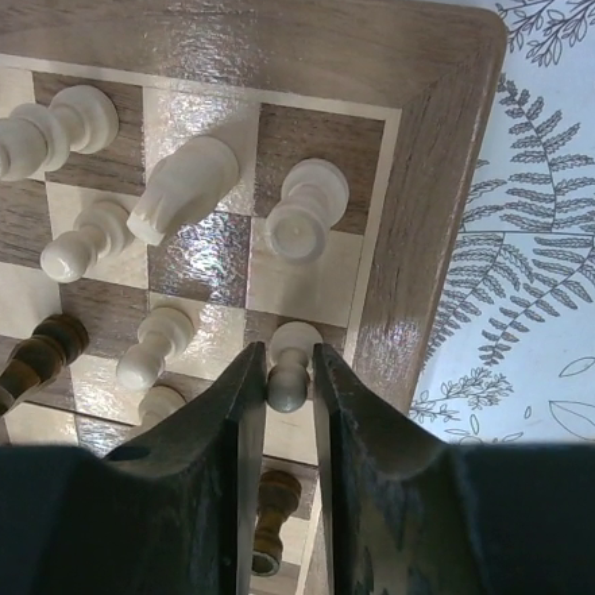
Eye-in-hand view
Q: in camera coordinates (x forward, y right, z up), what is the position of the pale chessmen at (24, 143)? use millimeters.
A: (107, -55, 30)
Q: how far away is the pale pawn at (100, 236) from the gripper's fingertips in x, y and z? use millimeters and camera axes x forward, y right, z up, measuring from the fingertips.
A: (-9, -49, 34)
